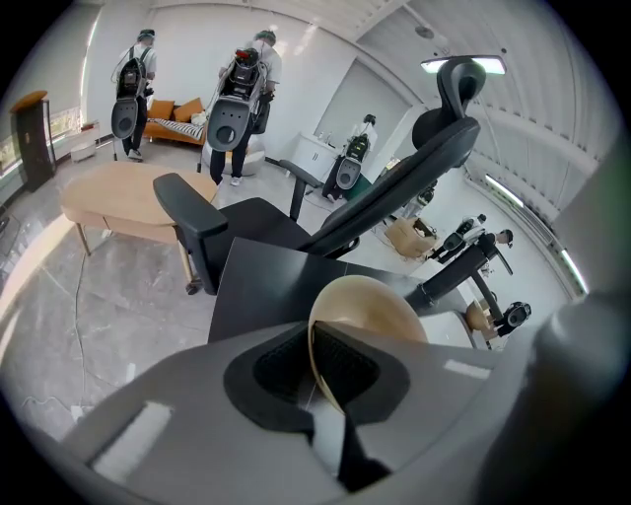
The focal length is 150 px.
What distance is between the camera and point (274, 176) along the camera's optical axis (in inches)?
89.75

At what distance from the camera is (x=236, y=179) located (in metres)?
1.644

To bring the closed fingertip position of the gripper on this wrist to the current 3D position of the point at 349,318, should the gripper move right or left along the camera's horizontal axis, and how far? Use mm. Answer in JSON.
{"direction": "right", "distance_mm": 30}

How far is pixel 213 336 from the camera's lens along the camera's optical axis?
96mm

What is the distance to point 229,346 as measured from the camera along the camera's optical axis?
0.065m

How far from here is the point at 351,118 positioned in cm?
220.6

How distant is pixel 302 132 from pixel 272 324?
2.859m

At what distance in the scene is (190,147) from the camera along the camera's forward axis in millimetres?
1770

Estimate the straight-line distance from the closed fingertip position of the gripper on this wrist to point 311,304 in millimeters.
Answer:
53

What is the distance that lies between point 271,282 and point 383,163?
12.199 ft

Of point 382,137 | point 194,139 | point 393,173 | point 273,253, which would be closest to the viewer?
point 393,173

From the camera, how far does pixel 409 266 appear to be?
225.1cm

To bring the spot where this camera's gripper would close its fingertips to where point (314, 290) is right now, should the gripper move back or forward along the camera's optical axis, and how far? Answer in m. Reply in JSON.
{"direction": "forward", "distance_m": 0.064}

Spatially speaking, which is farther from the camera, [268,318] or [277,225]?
[277,225]

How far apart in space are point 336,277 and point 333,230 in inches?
2.62

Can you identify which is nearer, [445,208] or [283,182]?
[283,182]

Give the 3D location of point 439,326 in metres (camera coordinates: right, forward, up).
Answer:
(0.275, 0.241, -0.169)

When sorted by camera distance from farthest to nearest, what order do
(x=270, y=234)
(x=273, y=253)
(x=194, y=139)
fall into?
(x=194, y=139), (x=270, y=234), (x=273, y=253)

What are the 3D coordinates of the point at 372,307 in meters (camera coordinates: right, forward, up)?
(0.061, 0.138, -0.059)

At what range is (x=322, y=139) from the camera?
240.5 centimetres

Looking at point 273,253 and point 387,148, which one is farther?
point 387,148

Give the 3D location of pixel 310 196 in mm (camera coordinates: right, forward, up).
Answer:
(-25, 2297, 833)

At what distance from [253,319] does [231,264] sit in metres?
0.063

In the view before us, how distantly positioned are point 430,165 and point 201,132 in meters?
2.859

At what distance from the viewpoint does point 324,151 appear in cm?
223.1

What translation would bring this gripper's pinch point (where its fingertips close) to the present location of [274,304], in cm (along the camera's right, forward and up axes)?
(-4.5, 3.1, -0.2)

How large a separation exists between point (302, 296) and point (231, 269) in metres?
0.082
